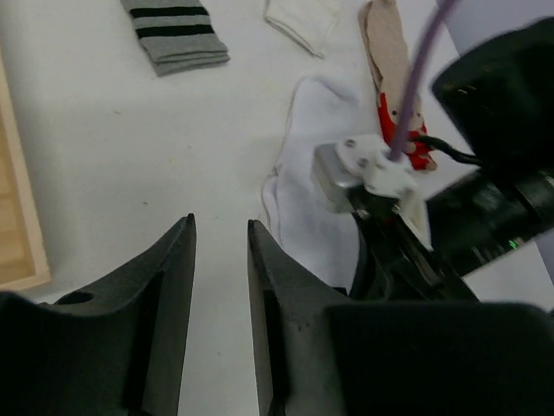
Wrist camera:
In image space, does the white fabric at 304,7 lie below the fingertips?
No
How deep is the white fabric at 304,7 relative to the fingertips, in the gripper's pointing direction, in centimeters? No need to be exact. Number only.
36
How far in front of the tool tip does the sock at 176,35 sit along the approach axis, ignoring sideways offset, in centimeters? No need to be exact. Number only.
24
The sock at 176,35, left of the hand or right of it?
left
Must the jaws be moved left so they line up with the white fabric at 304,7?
No
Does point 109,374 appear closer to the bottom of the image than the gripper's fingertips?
Yes
